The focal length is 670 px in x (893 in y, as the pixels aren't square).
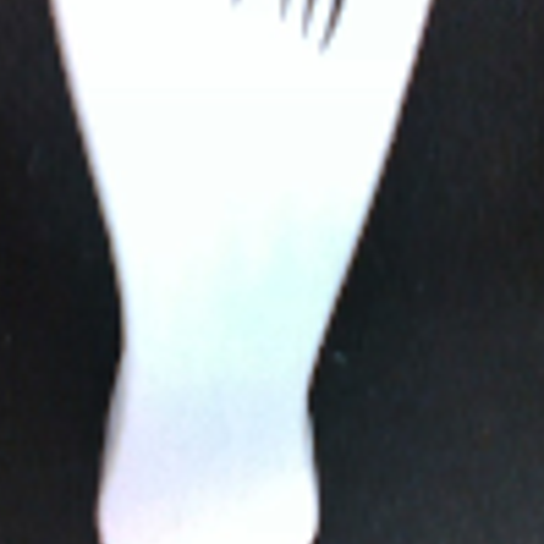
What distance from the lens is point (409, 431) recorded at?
101 millimetres

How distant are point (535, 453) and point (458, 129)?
0.139 feet

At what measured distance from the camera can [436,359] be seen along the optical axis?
0.096m

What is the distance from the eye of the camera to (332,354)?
0.096m

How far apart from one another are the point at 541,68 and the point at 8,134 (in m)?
0.064

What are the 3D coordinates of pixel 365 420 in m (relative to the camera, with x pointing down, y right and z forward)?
(0.016, 0.014, 0.100)

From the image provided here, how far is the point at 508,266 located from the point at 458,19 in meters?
0.027

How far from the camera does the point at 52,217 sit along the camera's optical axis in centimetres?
8.8

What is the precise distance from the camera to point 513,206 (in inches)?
3.39

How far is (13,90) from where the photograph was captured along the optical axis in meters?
0.081

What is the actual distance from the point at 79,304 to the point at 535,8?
64mm

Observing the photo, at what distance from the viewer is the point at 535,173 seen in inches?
3.31

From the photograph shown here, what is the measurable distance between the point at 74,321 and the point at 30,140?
2.1cm

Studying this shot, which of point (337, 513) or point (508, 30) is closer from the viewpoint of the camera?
point (508, 30)

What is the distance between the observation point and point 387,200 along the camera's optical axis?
86 millimetres

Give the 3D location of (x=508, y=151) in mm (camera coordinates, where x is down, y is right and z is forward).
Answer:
(-11, 29, 83)

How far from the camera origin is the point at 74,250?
0.090 metres

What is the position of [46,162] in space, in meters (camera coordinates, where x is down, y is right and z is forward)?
(-0.011, -0.029, 0.085)
